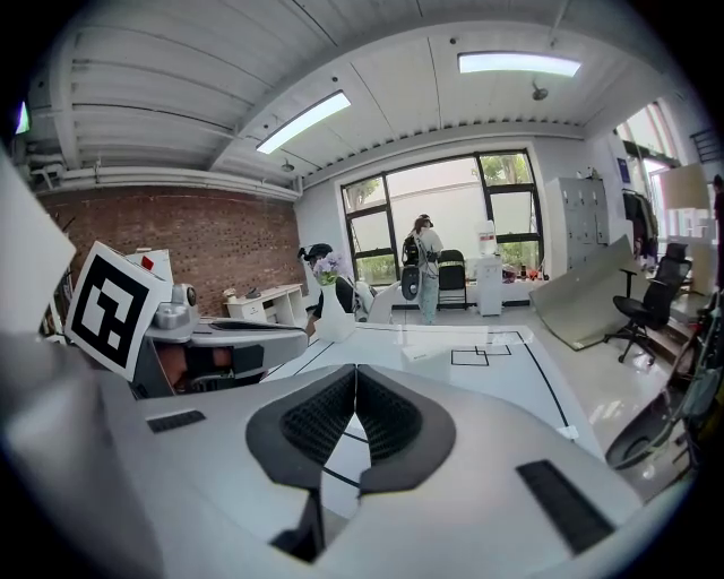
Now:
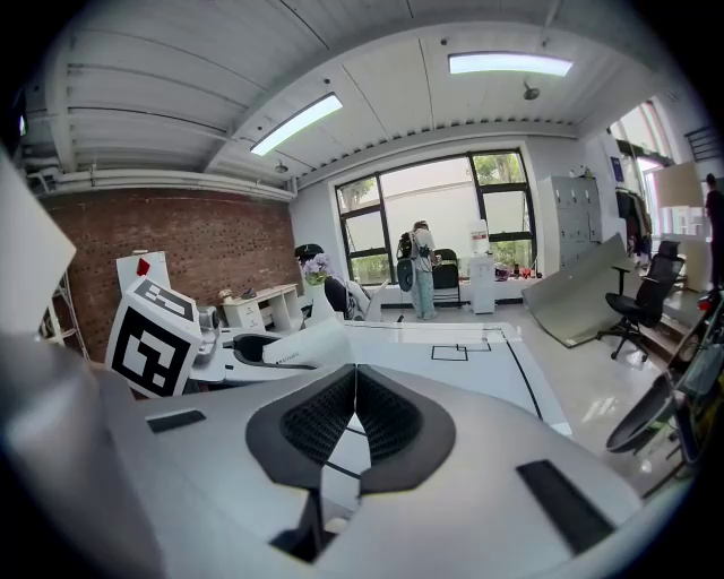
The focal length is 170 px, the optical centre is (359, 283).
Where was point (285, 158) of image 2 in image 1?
[291, 157]
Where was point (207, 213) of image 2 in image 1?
[212, 211]
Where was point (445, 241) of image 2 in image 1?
[452, 242]
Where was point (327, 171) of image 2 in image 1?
[333, 170]
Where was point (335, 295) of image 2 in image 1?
[343, 296]
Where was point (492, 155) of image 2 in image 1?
[498, 155]
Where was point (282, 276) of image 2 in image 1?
[286, 276]
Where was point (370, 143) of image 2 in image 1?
[377, 142]
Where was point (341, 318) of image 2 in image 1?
[352, 319]
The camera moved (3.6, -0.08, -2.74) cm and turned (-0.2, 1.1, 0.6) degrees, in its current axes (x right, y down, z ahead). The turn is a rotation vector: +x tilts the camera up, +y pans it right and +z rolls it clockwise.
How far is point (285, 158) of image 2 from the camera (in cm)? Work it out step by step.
Same point in image 1: (291, 157)
Lens distortion: too large to triangulate
Depth by eye ≈ 236.9 cm
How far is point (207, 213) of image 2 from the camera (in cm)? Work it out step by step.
Same point in image 1: (212, 211)
Lens distortion: too large to triangulate
Depth by eye ≈ 199.9 cm
